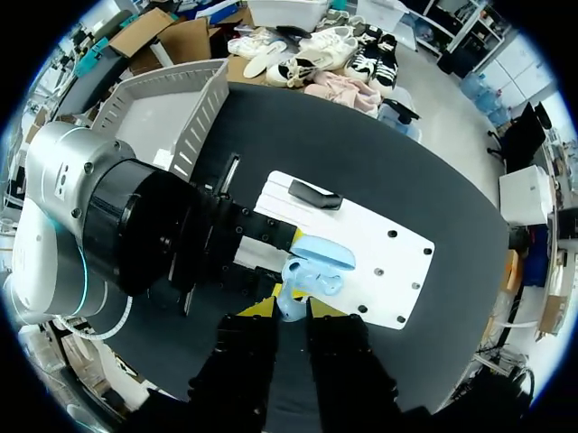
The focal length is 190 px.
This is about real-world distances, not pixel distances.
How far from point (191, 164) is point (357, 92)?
533 mm

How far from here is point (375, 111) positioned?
1.492 feet

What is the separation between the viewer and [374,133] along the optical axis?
0.284m

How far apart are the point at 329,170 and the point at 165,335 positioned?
40.7cm

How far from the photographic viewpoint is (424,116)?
3.742ft

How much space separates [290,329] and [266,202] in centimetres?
19.3

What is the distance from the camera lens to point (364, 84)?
1.563ft

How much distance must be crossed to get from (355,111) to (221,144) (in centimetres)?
24.3

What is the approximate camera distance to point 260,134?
11.01 inches

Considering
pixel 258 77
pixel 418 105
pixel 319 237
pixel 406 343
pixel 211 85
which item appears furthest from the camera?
pixel 418 105

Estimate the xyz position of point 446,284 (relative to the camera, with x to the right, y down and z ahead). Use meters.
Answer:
(0.295, 0.112, 0.266)

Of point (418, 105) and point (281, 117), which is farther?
point (418, 105)

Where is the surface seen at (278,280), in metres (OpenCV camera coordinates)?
(-0.011, 0.042, 0.141)

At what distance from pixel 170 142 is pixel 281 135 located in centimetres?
21.2

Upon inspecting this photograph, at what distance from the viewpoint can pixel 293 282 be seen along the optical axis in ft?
0.414

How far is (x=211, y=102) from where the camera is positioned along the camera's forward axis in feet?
0.796

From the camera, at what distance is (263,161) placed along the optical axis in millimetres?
276

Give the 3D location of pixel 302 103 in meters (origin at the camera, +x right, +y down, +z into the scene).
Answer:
(0.018, -0.219, 0.287)

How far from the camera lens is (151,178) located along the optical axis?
0.064m

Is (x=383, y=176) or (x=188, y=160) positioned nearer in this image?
(x=188, y=160)

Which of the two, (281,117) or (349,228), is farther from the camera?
(281,117)

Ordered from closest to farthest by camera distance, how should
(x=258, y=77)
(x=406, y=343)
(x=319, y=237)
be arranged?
(x=319, y=237), (x=406, y=343), (x=258, y=77)

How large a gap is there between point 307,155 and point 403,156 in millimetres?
174
